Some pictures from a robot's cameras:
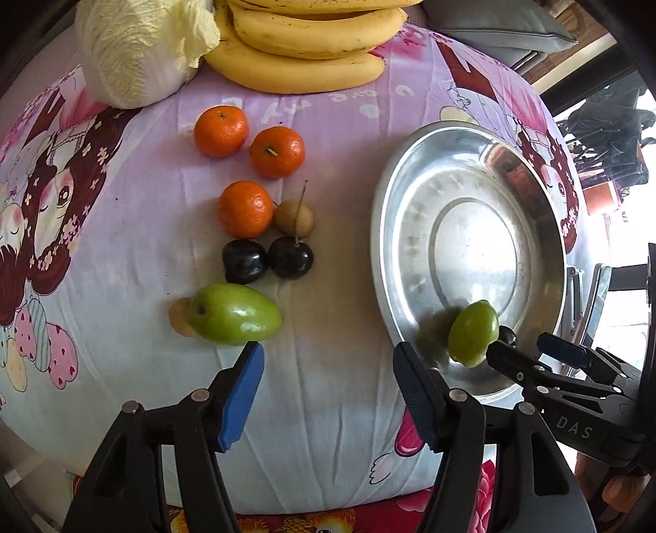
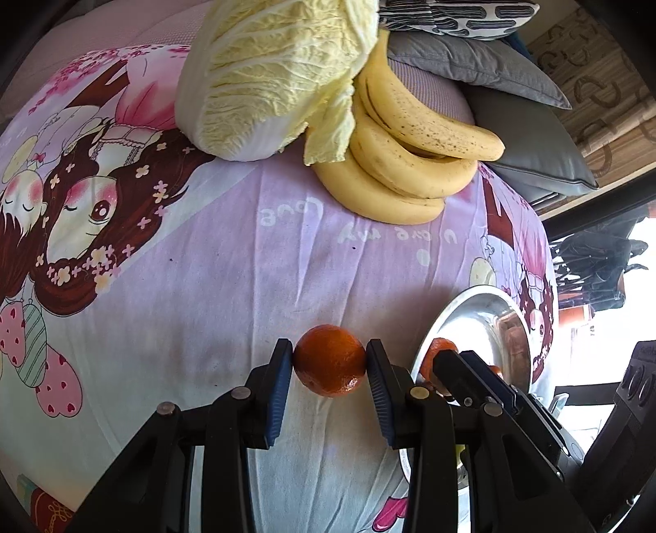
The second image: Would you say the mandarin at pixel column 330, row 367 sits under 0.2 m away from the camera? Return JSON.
{"answer": true}
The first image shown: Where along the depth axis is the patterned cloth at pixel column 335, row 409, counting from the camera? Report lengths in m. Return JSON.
{"answer_m": 0.138}
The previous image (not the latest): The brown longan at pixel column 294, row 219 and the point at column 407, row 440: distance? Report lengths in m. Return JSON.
{"answer_m": 0.164}
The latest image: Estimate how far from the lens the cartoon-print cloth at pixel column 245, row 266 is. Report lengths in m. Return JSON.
{"answer_m": 0.175}
